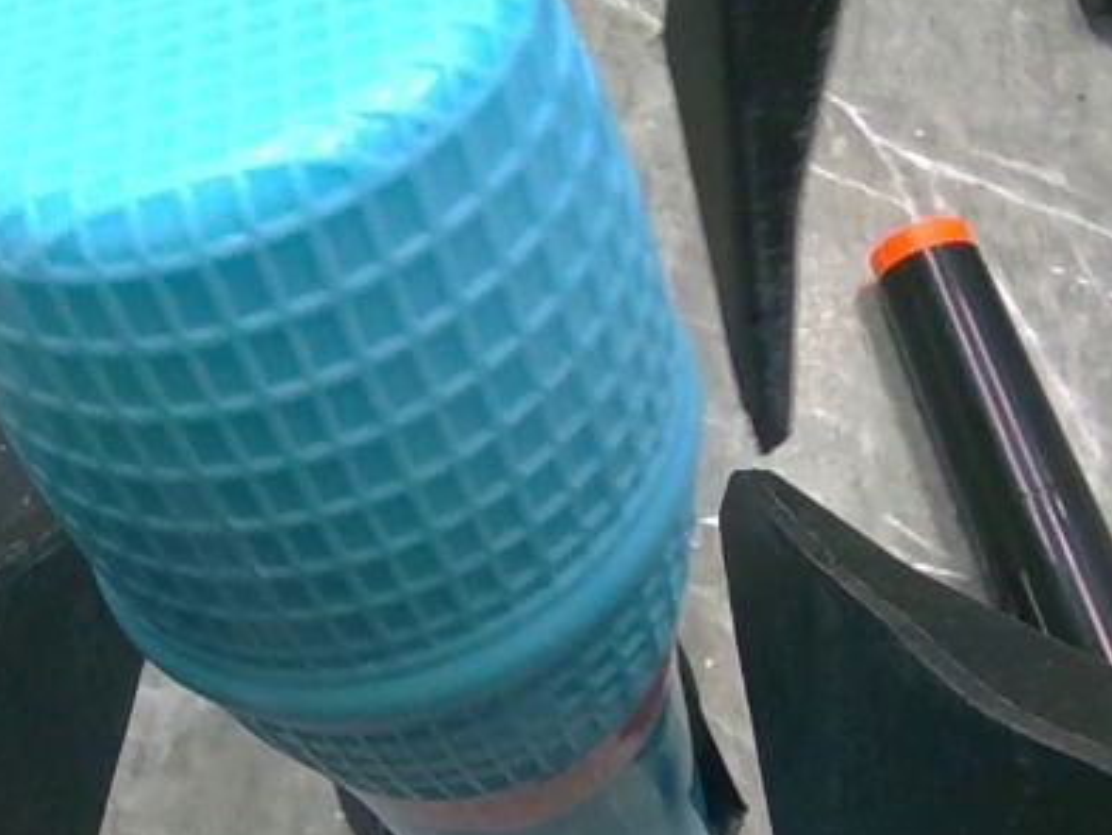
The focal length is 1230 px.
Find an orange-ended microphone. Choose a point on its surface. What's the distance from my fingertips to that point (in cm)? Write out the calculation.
Where the fingertips would meet: at (433, 500), depth ~ 14.9 cm
Orange-ended microphone: at (1028, 513), depth ~ 34.7 cm
Forward = object depth - fingertip depth = 34.7 - 14.9 = 19.8 cm
Right of the fingertips ~ 16.1 cm
Down from the fingertips ~ 2.9 cm
Distance = sqrt(forward**2 + right**2 + down**2) = sqrt(19.8**2 + 16.1**2 + 2.9**2) = 25.7 cm
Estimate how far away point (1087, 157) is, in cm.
42.5
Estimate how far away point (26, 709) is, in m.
0.109
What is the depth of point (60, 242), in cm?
6.9
